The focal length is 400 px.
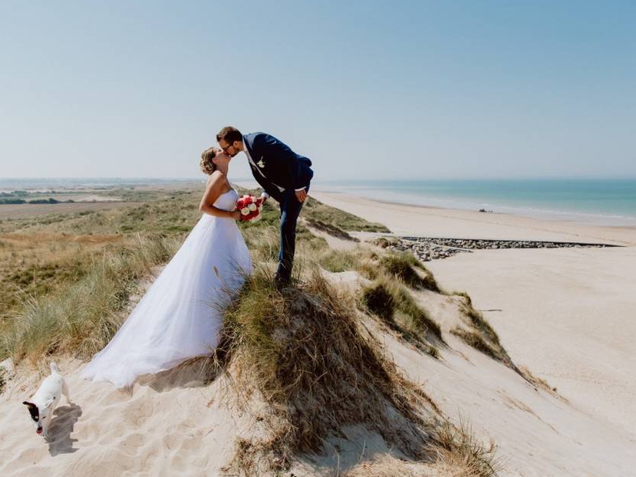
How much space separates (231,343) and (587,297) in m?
16.8

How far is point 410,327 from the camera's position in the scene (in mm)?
7690

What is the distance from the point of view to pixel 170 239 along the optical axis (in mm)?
9832

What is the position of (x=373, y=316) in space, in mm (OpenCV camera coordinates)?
(1012, 1429, 7423)

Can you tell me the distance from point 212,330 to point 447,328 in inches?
264

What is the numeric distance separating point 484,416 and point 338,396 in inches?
93.5

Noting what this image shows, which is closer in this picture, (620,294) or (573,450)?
(573,450)

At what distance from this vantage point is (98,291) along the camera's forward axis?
6.02 metres

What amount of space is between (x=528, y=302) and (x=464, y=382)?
10701mm

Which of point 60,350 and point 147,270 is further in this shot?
point 147,270

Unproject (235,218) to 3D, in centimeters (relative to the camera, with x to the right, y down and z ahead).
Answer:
(-87, -21, 428)

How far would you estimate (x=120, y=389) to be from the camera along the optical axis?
13.1 feet

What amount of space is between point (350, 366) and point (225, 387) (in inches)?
48.9

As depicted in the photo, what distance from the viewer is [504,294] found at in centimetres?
1615

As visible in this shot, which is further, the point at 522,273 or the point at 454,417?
the point at 522,273

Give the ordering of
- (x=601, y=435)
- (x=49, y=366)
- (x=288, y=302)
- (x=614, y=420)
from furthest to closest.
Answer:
(x=614, y=420) > (x=601, y=435) > (x=49, y=366) > (x=288, y=302)

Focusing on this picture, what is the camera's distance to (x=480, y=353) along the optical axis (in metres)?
8.86

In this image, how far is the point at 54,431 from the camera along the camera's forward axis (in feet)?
11.8

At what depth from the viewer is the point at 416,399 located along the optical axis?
14.8 feet

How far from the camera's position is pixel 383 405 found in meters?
4.01

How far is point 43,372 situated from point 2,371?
2.24 ft

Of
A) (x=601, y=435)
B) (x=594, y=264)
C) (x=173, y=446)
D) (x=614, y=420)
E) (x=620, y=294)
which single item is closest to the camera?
(x=173, y=446)

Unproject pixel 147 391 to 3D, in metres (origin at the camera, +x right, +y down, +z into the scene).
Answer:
(-1.64, 1.47, 3.89)
